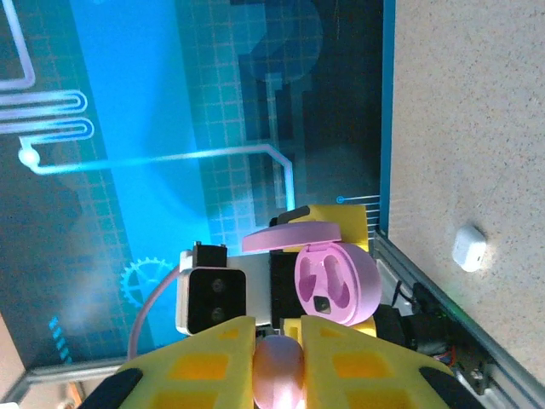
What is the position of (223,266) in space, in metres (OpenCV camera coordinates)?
(-0.034, 0.040, 0.229)

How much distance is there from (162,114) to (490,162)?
23.52 inches

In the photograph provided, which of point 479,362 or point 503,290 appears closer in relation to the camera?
point 503,290

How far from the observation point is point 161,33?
0.651 meters

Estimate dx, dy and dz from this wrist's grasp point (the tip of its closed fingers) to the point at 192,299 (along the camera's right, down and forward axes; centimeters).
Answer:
(-5.1, 2.1, 11.0)

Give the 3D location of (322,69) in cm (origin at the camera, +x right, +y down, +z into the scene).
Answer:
(10.2, -29.2, 70.0)

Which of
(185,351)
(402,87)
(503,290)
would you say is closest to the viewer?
(185,351)

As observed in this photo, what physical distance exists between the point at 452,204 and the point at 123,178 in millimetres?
650

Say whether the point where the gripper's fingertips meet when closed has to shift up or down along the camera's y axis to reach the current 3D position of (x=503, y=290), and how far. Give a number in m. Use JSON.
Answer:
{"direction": "down", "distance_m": 0.068}

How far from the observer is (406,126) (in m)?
0.609

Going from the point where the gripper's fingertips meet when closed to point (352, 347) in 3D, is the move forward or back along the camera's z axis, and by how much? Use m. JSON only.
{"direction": "back", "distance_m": 0.022}

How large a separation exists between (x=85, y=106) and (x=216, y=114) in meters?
0.268

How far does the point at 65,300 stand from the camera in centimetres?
82.2

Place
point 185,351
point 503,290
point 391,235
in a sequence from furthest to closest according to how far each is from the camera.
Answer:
point 391,235
point 503,290
point 185,351

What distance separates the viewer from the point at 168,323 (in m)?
0.866

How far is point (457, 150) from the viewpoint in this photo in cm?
46.9

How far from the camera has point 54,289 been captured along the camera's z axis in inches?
31.93

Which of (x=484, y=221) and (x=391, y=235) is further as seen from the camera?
(x=391, y=235)

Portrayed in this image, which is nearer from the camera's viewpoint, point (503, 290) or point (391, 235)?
point (503, 290)

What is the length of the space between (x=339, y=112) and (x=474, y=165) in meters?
0.354

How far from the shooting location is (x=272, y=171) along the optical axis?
76.0 cm

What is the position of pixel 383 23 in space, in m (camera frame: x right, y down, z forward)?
(0.220, -0.369, 0.660)

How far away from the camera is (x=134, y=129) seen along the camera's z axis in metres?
0.703

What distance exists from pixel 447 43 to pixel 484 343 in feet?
1.378

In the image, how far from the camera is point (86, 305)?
2.718 ft

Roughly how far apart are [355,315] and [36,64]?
2.573 feet

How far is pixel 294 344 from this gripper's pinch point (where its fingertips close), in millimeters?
7
